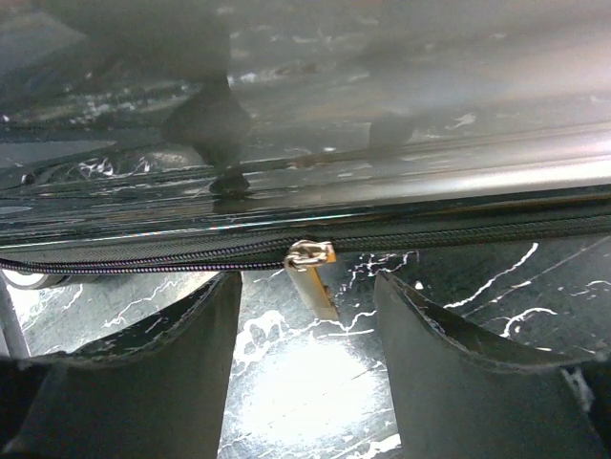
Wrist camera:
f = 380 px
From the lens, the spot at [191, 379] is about 84 millimetres away.
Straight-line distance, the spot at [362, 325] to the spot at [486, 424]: 172 millimetres.
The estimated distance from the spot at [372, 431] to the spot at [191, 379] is 178 millimetres.
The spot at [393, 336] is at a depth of 123 millimetres.
